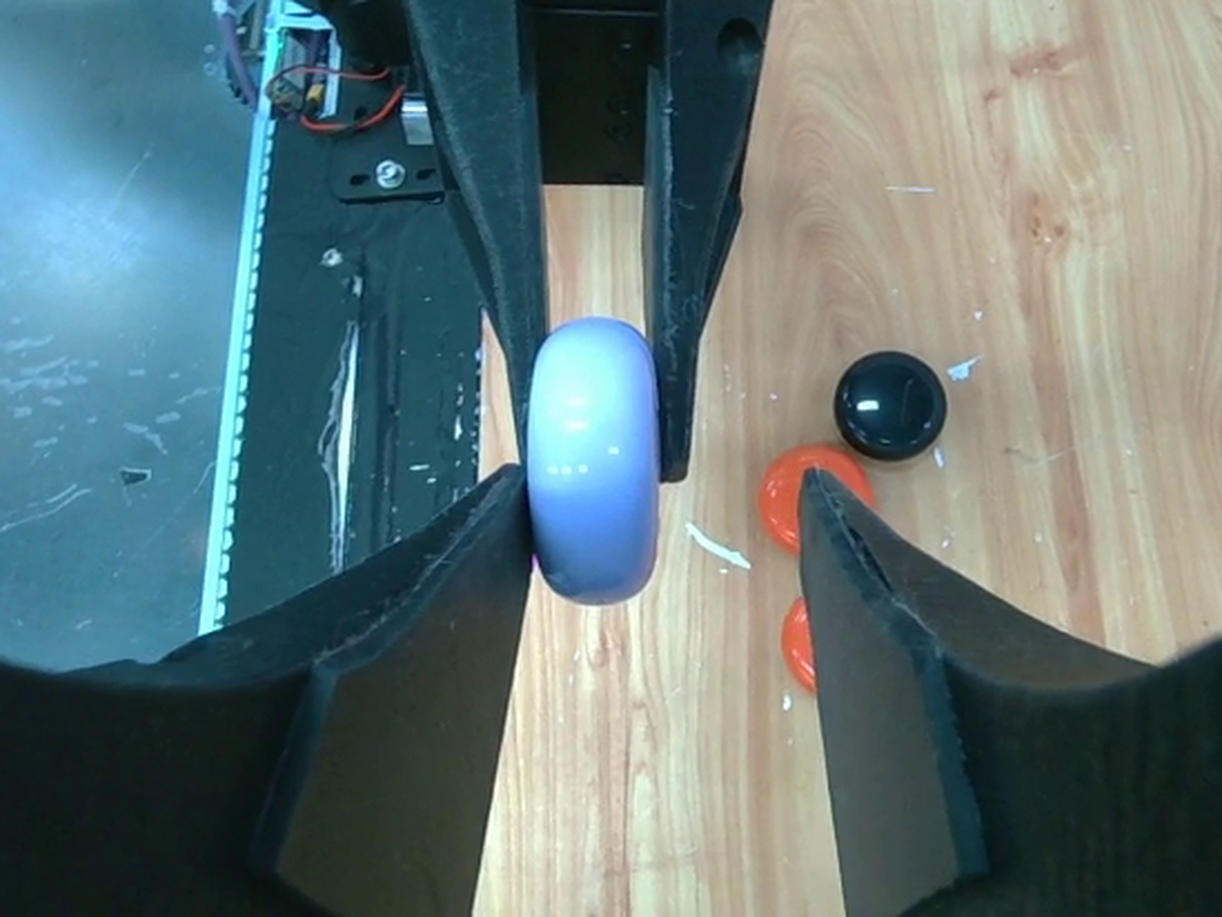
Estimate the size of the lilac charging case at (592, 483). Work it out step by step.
True span ≈ 4.7 cm
Edges: (592, 319), (592, 604)
Span in the image = 604 − 319 = 285 px
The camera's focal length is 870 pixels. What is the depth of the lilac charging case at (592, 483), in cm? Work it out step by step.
Depth = focal length × true span / span in the image = 870 × 4.7 / 285 = 14.3 cm
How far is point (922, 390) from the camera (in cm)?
37.7
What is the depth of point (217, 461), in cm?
41.4
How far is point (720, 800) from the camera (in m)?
0.36
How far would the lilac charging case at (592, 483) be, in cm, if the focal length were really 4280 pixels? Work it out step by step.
Depth = focal length × true span / span in the image = 4280 × 4.7 / 285 = 70.6 cm
